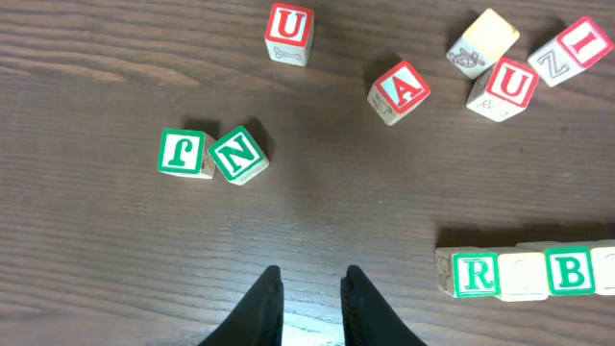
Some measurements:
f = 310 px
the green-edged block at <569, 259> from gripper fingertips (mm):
201
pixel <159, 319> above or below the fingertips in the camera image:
below
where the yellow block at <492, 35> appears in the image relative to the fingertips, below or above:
above
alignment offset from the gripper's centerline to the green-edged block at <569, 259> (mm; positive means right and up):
(169, -66)
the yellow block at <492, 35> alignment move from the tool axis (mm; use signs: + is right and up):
(130, 64)
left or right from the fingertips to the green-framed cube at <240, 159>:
left
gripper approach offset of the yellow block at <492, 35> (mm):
169
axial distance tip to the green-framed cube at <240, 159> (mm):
123
